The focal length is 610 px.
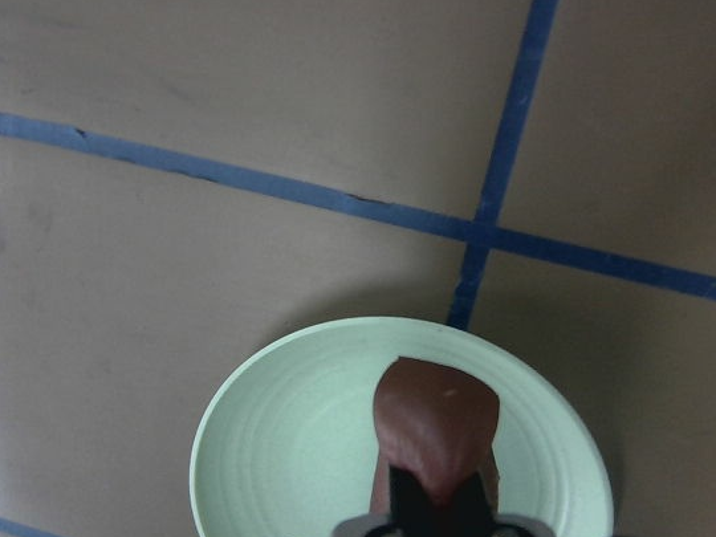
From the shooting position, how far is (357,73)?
252mm

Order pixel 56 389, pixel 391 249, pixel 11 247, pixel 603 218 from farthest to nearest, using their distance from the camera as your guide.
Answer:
pixel 56 389 > pixel 11 247 > pixel 391 249 > pixel 603 218

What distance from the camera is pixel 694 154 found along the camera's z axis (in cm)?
23.5

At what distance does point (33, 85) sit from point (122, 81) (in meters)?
0.044

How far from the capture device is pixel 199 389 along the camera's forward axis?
0.317 m

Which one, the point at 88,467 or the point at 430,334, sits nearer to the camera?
the point at 430,334

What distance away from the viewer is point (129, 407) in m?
0.330

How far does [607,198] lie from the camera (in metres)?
0.246

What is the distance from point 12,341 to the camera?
0.332m

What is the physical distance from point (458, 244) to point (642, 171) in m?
0.080

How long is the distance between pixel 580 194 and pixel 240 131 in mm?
147

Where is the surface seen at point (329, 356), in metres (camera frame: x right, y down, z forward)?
(-0.013, 0.041, 0.290)

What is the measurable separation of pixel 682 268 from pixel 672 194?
32mm

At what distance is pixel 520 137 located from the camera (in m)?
0.246

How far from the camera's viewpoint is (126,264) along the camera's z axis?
0.995 ft

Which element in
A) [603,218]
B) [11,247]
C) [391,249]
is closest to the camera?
[603,218]

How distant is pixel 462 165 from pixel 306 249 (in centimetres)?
8.0

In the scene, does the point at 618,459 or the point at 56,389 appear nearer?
the point at 618,459

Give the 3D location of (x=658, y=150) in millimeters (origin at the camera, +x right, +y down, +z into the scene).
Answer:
(118, -47, 237)

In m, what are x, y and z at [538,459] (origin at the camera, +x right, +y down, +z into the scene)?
(0.085, 0.090, 0.286)

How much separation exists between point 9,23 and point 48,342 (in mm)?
156

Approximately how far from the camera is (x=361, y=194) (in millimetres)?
268

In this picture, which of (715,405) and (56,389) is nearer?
(715,405)
